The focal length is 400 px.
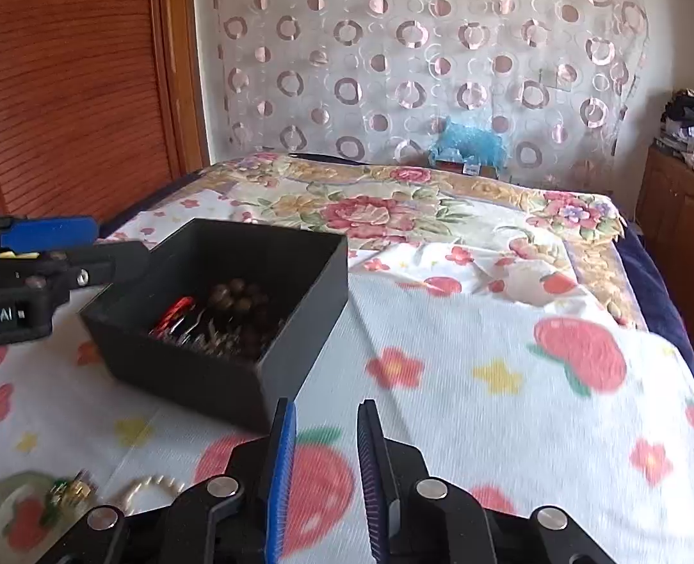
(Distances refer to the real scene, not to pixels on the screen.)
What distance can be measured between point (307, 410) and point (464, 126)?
77.27 inches

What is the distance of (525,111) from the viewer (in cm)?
170.2

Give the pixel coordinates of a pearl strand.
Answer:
[142, 484]

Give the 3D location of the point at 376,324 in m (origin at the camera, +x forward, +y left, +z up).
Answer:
(0.273, -0.021, -0.030)

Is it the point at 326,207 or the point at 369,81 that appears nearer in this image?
the point at 326,207

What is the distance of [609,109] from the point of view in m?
1.50

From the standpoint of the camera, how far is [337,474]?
0.18 metres

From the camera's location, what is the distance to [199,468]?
0.579ft

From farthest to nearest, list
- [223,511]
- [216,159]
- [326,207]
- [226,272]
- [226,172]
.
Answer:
[216,159], [226,172], [326,207], [226,272], [223,511]

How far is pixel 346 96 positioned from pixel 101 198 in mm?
1384

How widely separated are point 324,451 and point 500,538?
0.453 feet

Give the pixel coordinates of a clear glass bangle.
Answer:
(9, 518)

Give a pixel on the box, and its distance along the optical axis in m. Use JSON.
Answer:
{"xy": [226, 377], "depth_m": 0.173}

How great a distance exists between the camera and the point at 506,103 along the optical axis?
172.4 cm

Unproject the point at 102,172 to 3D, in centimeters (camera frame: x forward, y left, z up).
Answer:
(97.4, 71.2, 34.0)

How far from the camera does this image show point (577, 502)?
153mm

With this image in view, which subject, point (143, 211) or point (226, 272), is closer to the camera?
point (226, 272)

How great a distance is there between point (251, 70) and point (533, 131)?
1.53 meters

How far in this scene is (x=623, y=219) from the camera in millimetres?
1042

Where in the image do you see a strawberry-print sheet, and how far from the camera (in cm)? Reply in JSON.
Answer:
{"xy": [521, 396], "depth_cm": 21.6}

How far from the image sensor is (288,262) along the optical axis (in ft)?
0.91
